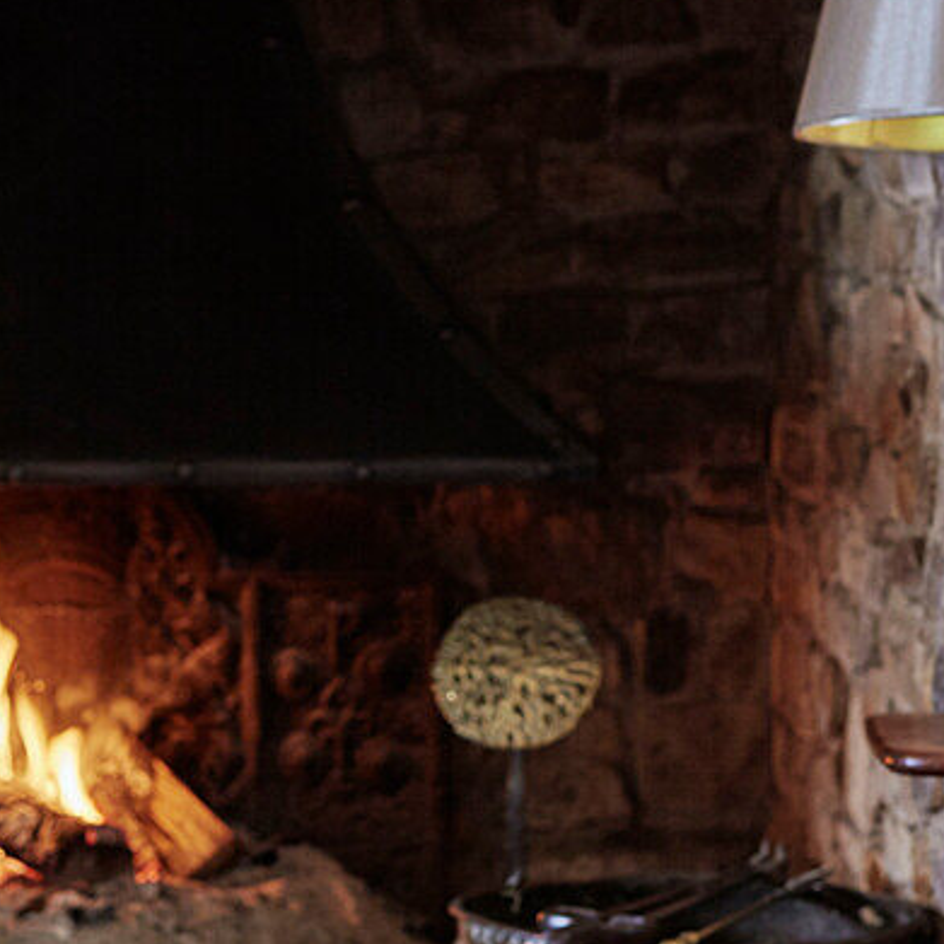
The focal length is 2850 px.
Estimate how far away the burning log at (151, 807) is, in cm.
415.2
